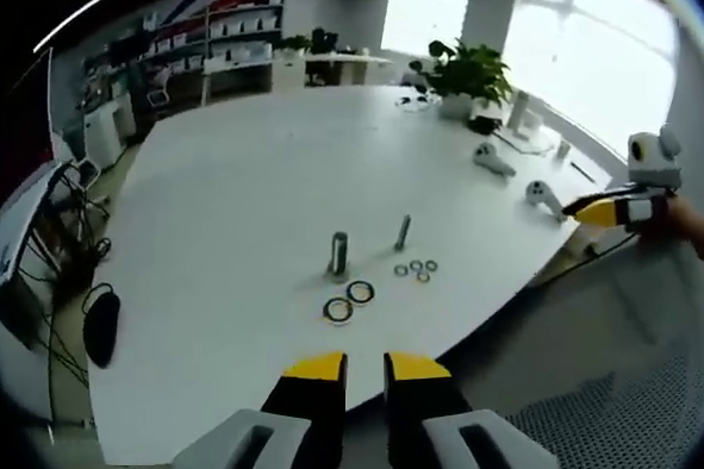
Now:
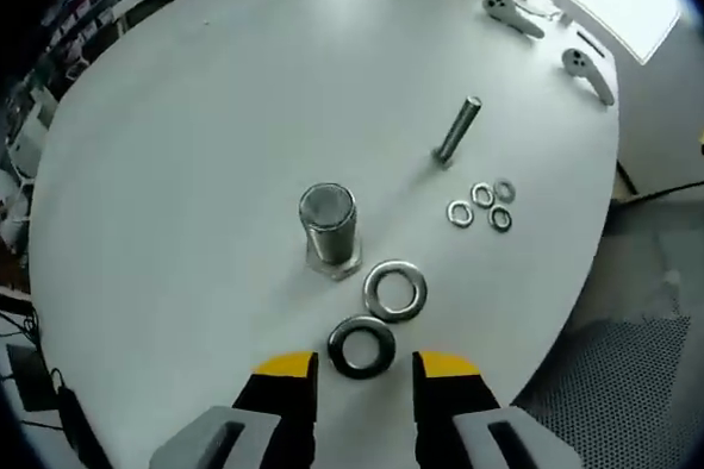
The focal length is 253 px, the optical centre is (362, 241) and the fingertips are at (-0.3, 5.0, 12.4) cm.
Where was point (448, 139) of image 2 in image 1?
[399, 235]
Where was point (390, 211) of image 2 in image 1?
[365, 262]
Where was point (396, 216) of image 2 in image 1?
[368, 265]
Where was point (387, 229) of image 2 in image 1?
[363, 269]
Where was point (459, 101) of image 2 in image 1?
[403, 216]
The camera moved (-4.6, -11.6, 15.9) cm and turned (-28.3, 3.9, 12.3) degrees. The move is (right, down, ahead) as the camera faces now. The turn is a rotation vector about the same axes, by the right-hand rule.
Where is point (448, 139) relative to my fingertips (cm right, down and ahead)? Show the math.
In image 1: (399, 235)
Lens distortion: too large to triangulate
Estimated depth ≈ 14.3 cm
Right of the camera ≈ 5.4 cm
Down from the camera ≈ -6.4 cm
From the fingertips = (right, down, depth) − fingertips = (5.4, -6.4, 14.3) − (-0.3, 5.0, 12.4) = (5.7, -11.4, 1.9) cm
Between the fingers? no
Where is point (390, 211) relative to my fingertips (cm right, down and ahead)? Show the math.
In image 1: (365, 262)
Lens distortion: small
Corrected for the turn = (365, 262) rotated by (28.3, -3.9, -12.3) degrees = (337, 132)
Shift in y = 132 − 211 = -79 px
Pixels from centre = 132 − 241 = -109 px
Depth = (focal length × move down − pixels from centre × move ahead) ÷ shift = (253 × (-11.6) − (-109) × 15.9) ÷ (-79) = (-2934.8 − (-1733.1)) ÷ (-79) = -1201.7 ÷ (-79) = 15.2 cm
Right of the camera = (x − centre x) × depth ÷ focal length = (390 − 362) × 15.2 ÷ 253 = 1.7 cm
Down from the camera = (y − centre y) × depth ÷ focal length = (211 − 241) × 15.2 ÷ 253 = -1.8 cm
From the fingertips = (right, down, depth) − fingertips = (1.7, -1.8, 15.2) − (-0.3, 5.0, 12.4) = (2.0, -6.8, 2.8) cm
Between the fingers? no
